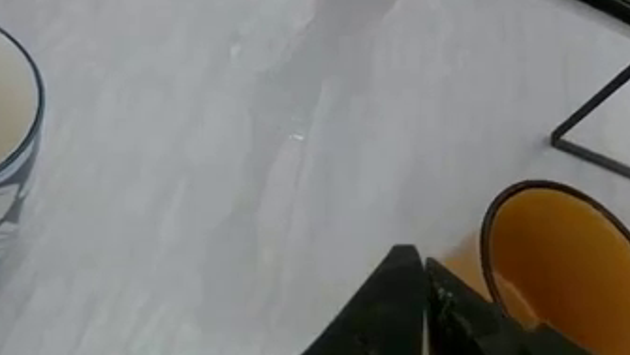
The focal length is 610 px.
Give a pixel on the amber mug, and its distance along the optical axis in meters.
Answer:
[576,282], 0.343 meters

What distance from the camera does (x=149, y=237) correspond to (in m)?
0.33

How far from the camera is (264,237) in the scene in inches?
13.92

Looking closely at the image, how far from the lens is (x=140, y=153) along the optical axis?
354 mm

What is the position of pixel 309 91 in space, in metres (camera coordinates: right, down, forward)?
(-0.003, -0.060, 0.426)

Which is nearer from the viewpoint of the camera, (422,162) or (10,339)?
(10,339)

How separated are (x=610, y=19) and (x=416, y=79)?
1.005 feet

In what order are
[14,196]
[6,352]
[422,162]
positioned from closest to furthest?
1. [14,196]
2. [6,352]
3. [422,162]

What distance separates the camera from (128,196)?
0.34 meters

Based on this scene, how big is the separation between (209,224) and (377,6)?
256 mm

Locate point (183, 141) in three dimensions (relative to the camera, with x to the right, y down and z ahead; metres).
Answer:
(-0.078, -0.021, 0.369)

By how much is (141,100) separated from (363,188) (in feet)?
0.49

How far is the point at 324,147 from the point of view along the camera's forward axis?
1.325 ft

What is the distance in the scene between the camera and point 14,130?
0.23 m

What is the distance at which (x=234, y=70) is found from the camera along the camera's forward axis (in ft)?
1.35

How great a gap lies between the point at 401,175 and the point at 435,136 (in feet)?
0.17

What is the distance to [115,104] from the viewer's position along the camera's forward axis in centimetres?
36.6

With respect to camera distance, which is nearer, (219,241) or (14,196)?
(14,196)
